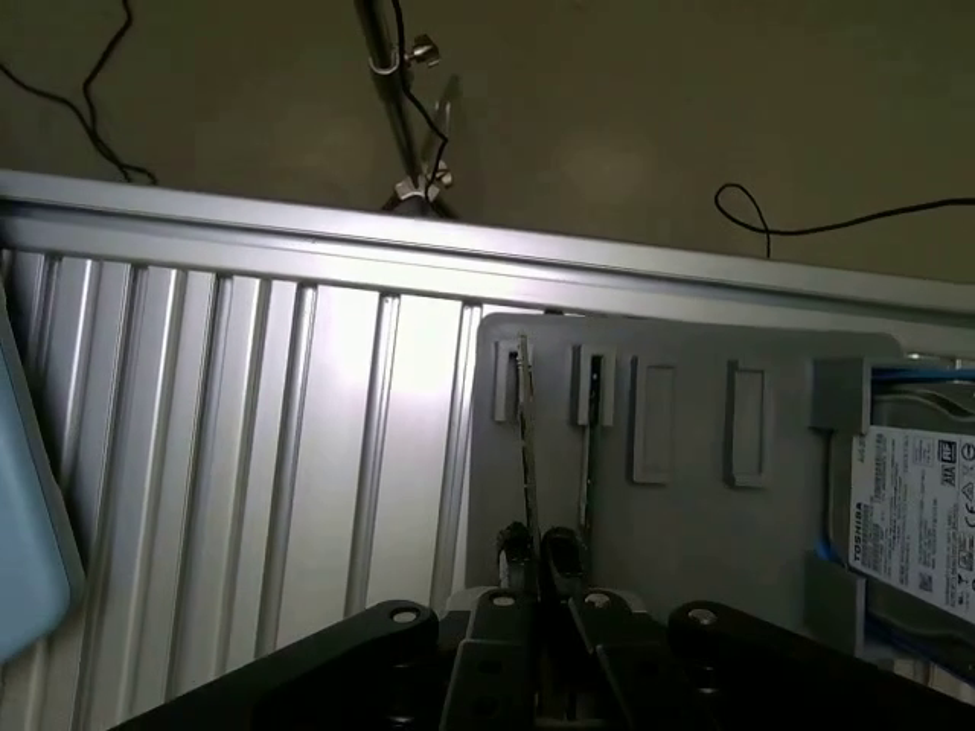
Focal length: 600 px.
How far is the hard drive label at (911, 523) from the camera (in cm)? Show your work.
Actual span: about 6.0 cm
Edges: (911, 430), (911, 593)
Span in the image = 593 - 430 = 163 px
Depth = focal length * actual span / span in the image = 600 * 6.0 / 163 = 22.1 cm
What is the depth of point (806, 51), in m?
1.22
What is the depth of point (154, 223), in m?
0.28
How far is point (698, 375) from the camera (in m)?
0.28
